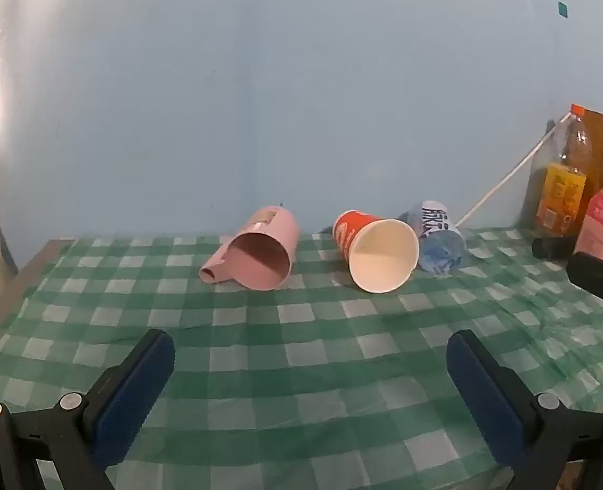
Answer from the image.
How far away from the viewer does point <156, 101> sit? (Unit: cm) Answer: Point <156, 101> sits about 39.5 cm away.
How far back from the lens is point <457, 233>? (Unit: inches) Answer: Its depth is about 15.1 in.
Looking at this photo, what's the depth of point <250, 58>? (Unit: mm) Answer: 387 mm.
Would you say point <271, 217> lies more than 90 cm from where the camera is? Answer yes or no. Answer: no
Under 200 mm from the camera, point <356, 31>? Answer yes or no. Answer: no
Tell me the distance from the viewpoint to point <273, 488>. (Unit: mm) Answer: Point <273, 488> sits about 171 mm away.
